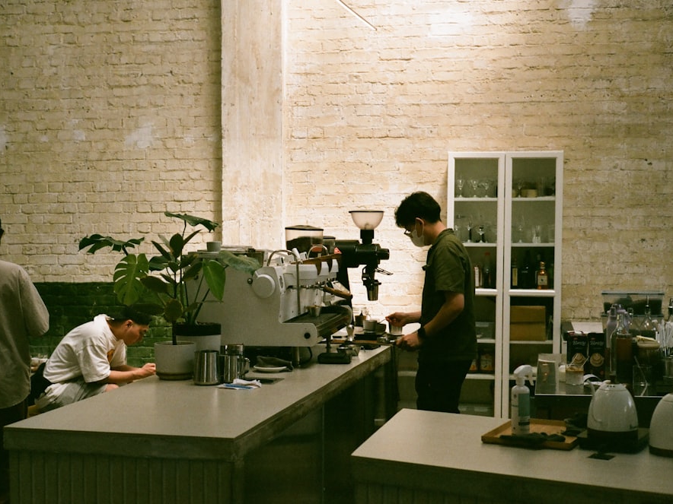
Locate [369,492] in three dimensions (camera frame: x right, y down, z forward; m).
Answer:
(0.10, 0.70, 2.16)

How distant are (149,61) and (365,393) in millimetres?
3625

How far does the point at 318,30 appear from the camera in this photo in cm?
618

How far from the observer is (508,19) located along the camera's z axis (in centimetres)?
592

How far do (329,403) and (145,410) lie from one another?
1.49 meters

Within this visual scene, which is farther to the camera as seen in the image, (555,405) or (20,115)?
(20,115)

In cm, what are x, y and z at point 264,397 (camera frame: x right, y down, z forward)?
(-28, 57, 292)

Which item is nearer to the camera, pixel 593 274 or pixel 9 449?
pixel 9 449

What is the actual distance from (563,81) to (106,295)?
4.15 meters

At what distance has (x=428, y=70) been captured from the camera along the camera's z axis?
6.03 m

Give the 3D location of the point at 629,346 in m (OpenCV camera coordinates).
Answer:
(1.31, 0.42, 3.36)

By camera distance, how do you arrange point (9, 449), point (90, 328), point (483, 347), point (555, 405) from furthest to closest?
point (483, 347) → point (90, 328) → point (555, 405) → point (9, 449)

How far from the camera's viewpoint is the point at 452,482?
2.05 metres

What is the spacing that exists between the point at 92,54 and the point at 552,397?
494 cm

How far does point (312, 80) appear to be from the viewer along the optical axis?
6.20 m

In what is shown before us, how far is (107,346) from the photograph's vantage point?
4.07 metres

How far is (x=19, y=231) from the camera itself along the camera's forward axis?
21.4 feet

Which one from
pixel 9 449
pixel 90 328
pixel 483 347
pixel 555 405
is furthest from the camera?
pixel 483 347

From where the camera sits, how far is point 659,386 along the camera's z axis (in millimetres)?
3425

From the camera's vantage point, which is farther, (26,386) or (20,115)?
(20,115)

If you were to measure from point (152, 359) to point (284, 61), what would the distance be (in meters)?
2.74

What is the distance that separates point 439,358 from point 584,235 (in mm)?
2327

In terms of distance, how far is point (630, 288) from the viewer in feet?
19.1
